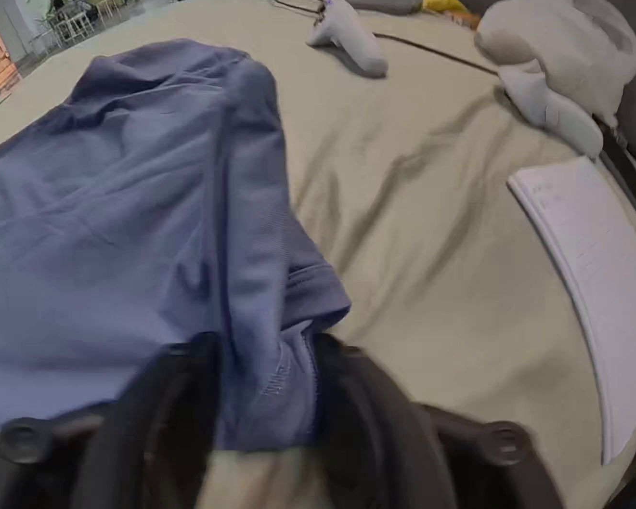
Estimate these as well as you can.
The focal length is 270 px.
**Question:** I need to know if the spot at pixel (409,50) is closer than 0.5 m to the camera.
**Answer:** yes

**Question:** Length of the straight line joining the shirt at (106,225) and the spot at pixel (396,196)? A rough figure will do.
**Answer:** I'd say 0.15 m.

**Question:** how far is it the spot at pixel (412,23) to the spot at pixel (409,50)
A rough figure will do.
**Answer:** Roughly 0.12 m in a straight line.

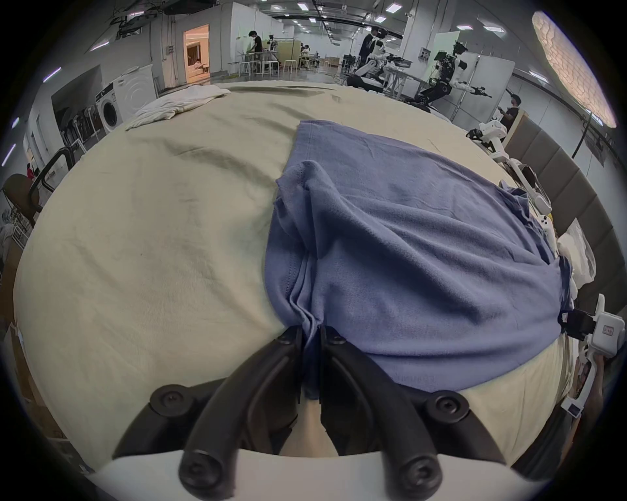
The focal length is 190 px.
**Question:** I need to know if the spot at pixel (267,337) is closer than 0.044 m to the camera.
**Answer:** no

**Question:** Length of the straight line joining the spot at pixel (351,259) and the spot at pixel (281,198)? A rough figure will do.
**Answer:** I'd say 0.08 m.

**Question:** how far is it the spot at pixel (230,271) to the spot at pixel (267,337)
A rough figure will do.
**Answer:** Roughly 0.05 m in a straight line.

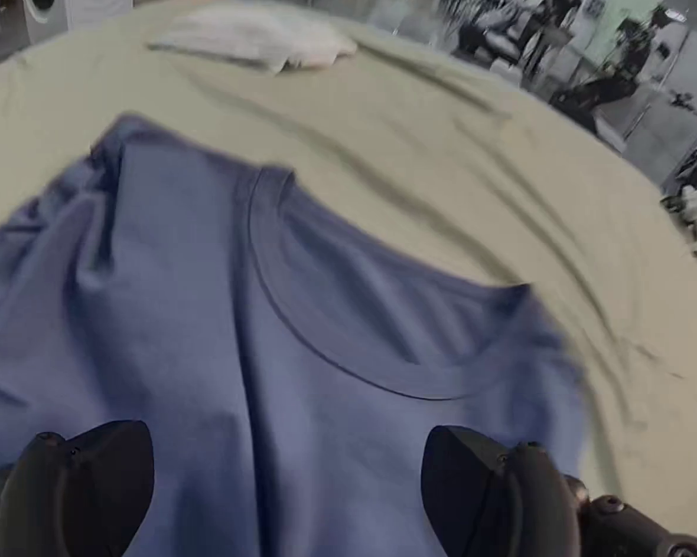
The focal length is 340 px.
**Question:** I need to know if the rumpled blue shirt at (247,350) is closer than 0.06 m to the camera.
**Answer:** no

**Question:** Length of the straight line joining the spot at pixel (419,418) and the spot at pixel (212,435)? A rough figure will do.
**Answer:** I'd say 0.10 m.

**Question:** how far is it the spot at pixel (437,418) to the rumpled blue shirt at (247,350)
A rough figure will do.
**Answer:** Roughly 0.11 m in a straight line.

